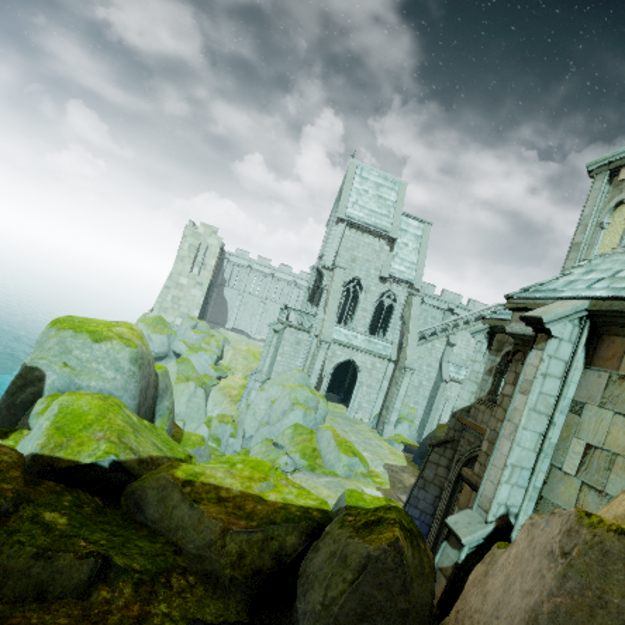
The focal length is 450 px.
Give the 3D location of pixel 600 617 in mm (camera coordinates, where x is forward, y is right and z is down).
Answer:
(2735, 1914, 2028)

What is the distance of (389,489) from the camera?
21.8 meters

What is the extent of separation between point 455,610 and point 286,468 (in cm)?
1605

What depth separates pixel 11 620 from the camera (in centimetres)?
397

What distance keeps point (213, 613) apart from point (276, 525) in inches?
48.8

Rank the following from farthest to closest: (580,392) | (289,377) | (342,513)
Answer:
1. (289,377)
2. (580,392)
3. (342,513)

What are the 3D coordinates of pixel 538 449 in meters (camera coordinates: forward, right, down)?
(7.89, 4.17, 2.55)

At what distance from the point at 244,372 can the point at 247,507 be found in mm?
44274

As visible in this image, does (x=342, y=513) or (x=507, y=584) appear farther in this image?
(x=342, y=513)

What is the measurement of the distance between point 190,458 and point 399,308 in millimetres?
32312

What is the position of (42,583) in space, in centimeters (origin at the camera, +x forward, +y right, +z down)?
(445, -269, 273)

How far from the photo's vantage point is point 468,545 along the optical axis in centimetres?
769

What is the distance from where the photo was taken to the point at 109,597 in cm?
438

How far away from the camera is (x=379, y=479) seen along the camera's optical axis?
2315 centimetres

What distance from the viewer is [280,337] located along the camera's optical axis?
37.9m

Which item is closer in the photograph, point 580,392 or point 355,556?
point 355,556

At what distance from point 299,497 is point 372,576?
2151 mm

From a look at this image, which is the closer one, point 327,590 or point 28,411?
point 327,590

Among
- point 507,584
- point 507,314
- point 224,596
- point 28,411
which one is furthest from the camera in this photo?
point 507,314

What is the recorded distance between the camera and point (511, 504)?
25.7 ft

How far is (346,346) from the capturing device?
37.7m

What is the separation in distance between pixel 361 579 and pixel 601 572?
2444mm

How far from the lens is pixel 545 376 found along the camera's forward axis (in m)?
7.90
